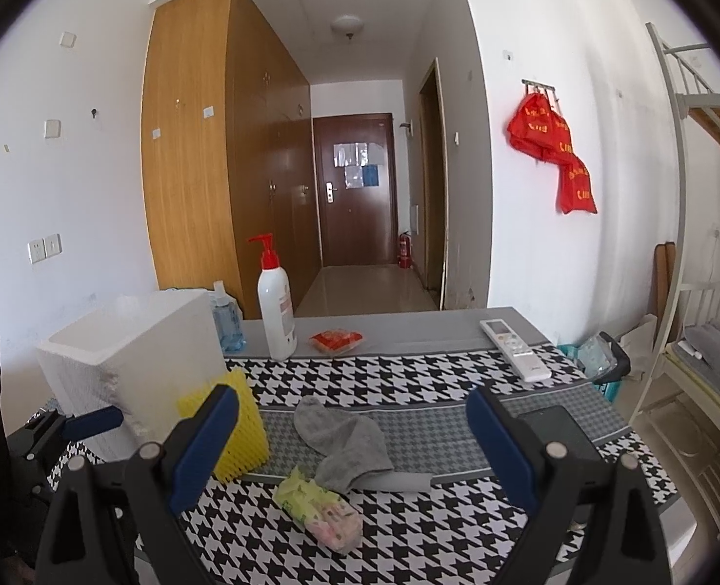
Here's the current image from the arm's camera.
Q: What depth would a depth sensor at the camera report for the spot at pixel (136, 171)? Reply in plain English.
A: The camera is 1.24 m from the spot at pixel (136, 171).
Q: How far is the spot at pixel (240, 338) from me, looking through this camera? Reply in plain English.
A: 0.51 m.
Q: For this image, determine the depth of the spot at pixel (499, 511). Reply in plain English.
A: Roughly 0.19 m from the viewpoint.
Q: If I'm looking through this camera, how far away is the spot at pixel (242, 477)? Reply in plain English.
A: It's 0.24 m away.
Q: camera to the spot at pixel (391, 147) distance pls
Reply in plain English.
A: Estimated at 3.52 m.
